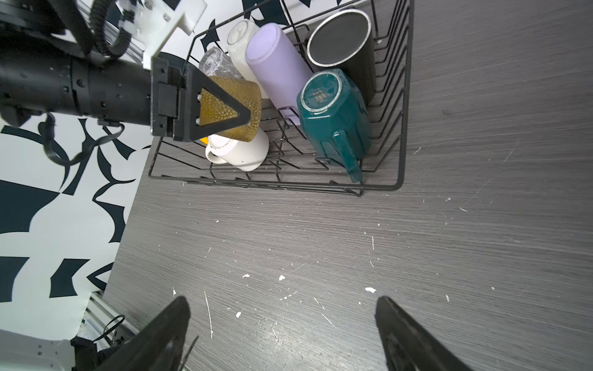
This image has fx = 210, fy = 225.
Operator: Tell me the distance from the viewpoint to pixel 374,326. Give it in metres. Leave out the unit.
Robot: 0.262
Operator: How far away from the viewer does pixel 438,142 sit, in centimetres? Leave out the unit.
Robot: 28.4
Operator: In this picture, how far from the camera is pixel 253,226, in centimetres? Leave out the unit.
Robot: 39.8
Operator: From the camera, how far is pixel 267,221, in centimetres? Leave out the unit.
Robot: 38.6
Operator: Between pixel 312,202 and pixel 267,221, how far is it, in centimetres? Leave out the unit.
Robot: 9.3
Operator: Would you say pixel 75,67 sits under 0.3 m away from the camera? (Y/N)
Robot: Y.
